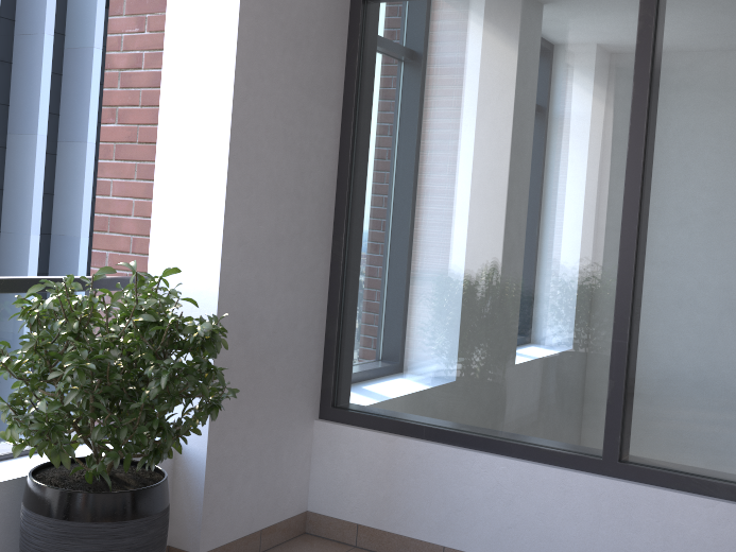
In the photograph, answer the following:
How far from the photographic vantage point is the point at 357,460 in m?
4.03

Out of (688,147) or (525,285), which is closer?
(688,147)

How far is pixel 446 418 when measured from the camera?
12.8 ft

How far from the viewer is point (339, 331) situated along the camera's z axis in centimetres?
414

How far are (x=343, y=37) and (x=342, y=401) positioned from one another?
1587mm

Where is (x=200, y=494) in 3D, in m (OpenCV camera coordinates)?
(-0.62, 0.81, 3.49)

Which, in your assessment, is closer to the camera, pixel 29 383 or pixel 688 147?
pixel 29 383

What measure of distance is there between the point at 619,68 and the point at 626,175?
408mm

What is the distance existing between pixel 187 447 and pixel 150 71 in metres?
1.45

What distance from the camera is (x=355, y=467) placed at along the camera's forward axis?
159 inches

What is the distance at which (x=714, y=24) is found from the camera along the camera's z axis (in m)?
3.40

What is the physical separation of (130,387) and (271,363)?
3.79 ft

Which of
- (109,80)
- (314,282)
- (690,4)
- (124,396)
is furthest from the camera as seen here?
(314,282)

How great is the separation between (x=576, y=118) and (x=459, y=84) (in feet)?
1.69

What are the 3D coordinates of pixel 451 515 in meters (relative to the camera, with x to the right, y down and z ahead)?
(0.33, 0.96, 3.83)

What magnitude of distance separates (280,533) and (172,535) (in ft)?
1.88

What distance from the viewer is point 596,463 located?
3586mm

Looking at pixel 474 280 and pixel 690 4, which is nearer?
pixel 690 4

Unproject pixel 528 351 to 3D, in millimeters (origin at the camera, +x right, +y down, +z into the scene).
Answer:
(627, 297, 3735)

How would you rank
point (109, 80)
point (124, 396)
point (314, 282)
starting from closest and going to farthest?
point (124, 396) → point (109, 80) → point (314, 282)

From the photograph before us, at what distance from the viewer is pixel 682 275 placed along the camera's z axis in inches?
136

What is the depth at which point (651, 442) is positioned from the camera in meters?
3.51

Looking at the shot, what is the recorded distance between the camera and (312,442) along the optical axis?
414 centimetres
